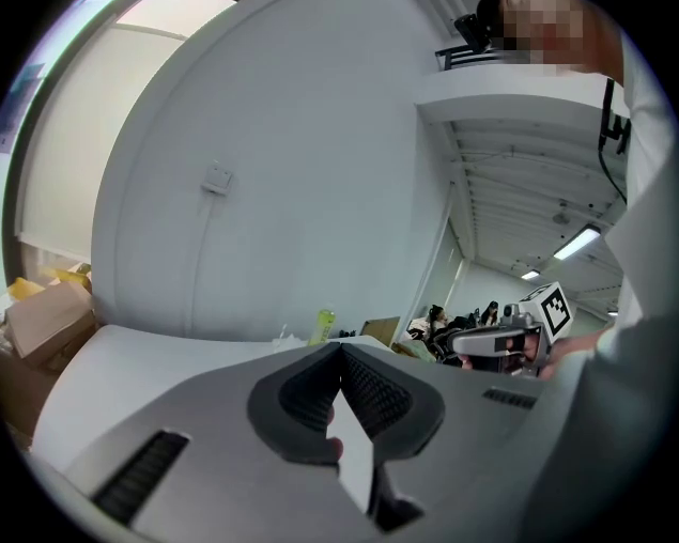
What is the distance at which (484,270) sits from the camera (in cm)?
409.2

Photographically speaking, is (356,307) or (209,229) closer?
(209,229)

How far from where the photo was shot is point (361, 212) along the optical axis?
790 mm

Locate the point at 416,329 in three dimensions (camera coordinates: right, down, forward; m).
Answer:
(1.246, 0.951, 2.394)

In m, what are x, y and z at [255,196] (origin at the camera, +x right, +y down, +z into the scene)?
(-0.274, -0.244, 0.461)

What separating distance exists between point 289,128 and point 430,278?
2.829 m

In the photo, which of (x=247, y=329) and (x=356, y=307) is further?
(x=356, y=307)

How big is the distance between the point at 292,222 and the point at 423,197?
1.175 m

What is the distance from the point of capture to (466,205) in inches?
77.68

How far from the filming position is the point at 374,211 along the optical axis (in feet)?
2.796

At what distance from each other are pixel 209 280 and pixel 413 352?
1.523m

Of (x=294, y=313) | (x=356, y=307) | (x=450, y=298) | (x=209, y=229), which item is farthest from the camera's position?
(x=450, y=298)

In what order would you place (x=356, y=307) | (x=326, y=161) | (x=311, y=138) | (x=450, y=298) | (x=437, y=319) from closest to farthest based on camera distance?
(x=311, y=138) → (x=326, y=161) → (x=356, y=307) → (x=437, y=319) → (x=450, y=298)

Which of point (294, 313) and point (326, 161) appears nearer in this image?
point (326, 161)

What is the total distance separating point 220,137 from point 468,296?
5.999 meters

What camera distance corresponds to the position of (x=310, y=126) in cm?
47.8

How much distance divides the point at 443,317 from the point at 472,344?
293.8cm

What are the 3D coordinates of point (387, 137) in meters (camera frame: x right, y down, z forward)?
(0.270, -0.757, 0.731)

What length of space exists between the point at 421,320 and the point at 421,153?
280.6cm

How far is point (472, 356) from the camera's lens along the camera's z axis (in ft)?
0.560

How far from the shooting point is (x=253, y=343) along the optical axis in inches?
19.33

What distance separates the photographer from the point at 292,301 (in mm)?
685

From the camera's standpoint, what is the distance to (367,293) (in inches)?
41.22
